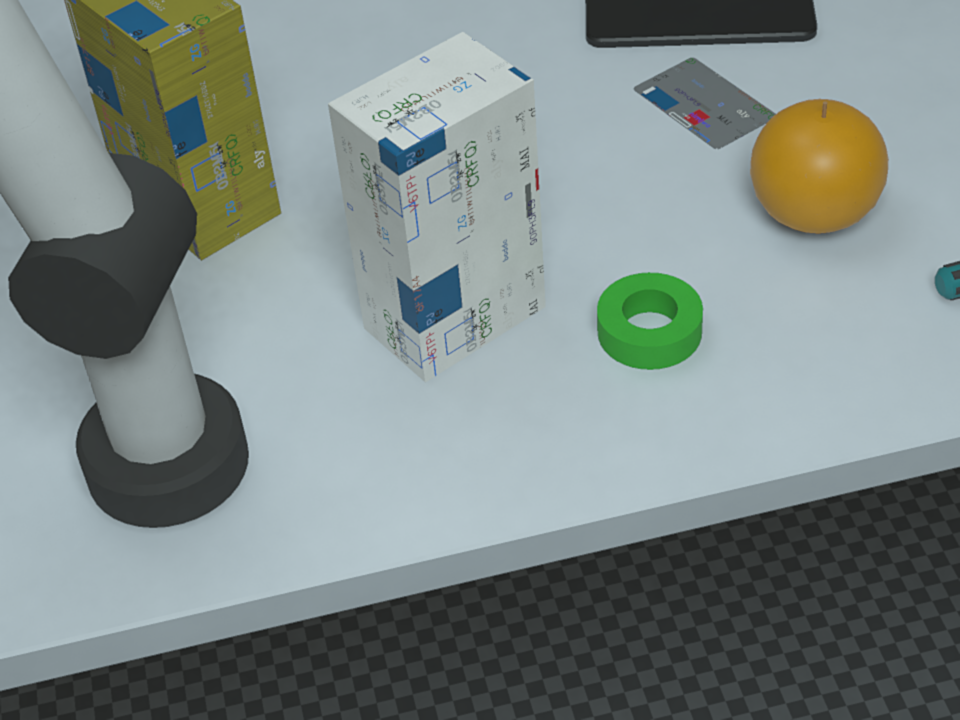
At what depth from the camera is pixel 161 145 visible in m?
1.019

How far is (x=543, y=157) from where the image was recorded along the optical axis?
1.120m

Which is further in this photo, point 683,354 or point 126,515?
point 683,354

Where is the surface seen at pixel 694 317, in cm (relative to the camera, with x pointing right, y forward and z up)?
(12.2, 98.3, 2.4)

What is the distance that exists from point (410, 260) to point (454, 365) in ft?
0.322

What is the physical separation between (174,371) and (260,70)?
387mm

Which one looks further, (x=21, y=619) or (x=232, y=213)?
(x=232, y=213)

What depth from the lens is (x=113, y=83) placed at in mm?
1027

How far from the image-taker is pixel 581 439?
37.41 inches

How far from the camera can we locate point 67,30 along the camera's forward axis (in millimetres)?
1254

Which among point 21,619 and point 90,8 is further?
point 90,8

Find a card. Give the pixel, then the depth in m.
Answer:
(704, 103), 1.146 m

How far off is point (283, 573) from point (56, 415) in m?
0.184

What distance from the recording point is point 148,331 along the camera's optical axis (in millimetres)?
850

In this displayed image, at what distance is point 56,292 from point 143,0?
25.2 cm

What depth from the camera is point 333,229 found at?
1.084m

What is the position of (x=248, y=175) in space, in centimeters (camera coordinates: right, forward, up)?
(-14.2, 105.9, 11.3)

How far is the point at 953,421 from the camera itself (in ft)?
3.090
